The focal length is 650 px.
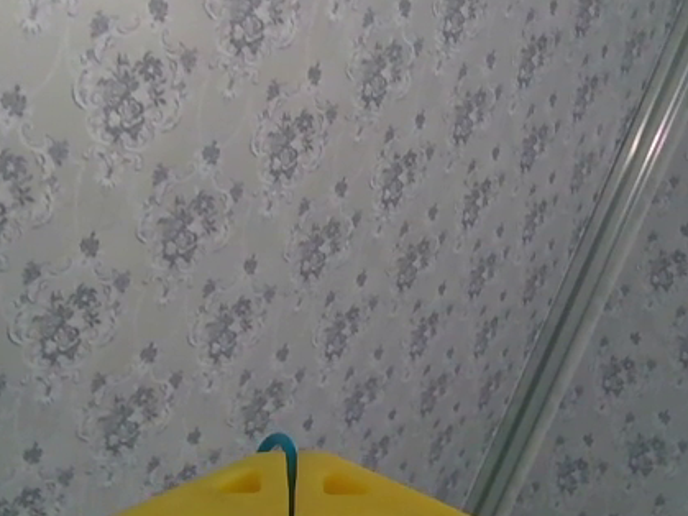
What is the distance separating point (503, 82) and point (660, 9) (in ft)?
0.877

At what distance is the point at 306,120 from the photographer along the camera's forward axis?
412mm

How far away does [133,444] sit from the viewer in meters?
0.409

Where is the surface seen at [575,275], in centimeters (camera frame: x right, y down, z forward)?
(26.5, 2.0, 77.3)

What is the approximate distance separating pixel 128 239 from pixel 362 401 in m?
0.297

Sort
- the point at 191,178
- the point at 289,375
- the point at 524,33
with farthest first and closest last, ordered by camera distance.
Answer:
the point at 524,33, the point at 289,375, the point at 191,178

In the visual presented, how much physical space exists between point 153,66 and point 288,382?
10.39 inches

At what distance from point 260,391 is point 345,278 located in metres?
0.107

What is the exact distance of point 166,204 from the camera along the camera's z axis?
0.360 m

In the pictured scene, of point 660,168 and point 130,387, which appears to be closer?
point 130,387

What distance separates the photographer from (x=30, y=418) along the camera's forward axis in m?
0.348

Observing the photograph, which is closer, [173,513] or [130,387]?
[173,513]

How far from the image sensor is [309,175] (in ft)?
1.413

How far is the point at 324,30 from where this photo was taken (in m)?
0.395

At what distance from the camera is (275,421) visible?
1.649 feet

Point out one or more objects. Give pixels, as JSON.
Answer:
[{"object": "blue cable", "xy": [276, 442]}]

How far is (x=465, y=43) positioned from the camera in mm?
494

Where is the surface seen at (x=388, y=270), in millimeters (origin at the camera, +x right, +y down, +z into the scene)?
(35, 10, 531)
